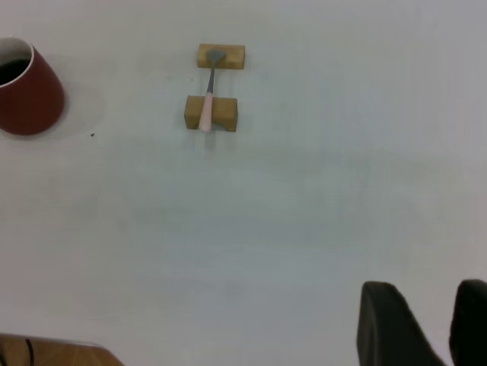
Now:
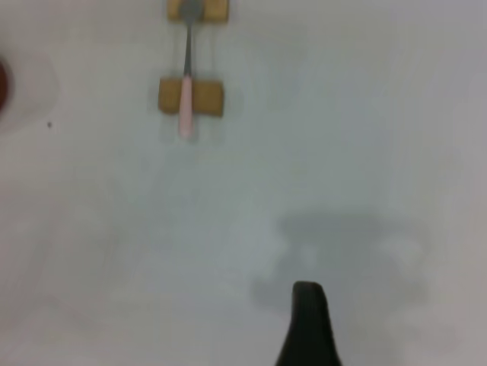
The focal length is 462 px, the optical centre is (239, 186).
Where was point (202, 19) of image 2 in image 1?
[224, 62]
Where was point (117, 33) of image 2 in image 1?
[156, 75]
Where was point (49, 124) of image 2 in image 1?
[93, 135]
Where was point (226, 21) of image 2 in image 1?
[242, 68]
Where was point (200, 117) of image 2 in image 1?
[217, 131]
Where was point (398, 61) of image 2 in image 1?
[378, 95]
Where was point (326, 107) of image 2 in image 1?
[322, 124]
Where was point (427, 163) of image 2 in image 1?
[410, 165]
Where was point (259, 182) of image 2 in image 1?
[266, 176]
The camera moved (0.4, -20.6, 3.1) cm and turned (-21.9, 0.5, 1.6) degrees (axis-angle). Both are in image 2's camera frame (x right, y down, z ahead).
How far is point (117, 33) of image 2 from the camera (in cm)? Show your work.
Match in image 1: (156, 75)
Lens distortion: small
With the camera's turn undone = (156, 75) rotated by (21.9, -0.5, -1.6) degrees = (129, -140)
Parallax in y = -140 - 33 = -173 px
Pixels from centre = -140 - 186 = -326 px
Depth = (focal length * move down - pixels from centre * move ahead) / parallax = (462 * (-20.6) - (-326) * 3.1) / (-173) = (-9517.2 - (-1010.6)) / (-173) = -8506.6 / (-173) = 49.2 cm
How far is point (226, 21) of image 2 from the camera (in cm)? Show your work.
Match in image 1: (242, 68)
Lens distortion: small
With the camera's turn undone = (242, 68) rotated by (21.9, -0.5, -1.6) degrees = (231, -152)
Parallax in y = -152 - 21 = -173 px
Pixels from centre = -152 - 186 = -338 px
Depth = (focal length * move down - pixels from centre * move ahead) / parallax = (462 * (-20.6) - (-338) * 3.1) / (-173) = (-9517.2 - (-1047.8)) / (-173) = -8469.4 / (-173) = 49.0 cm
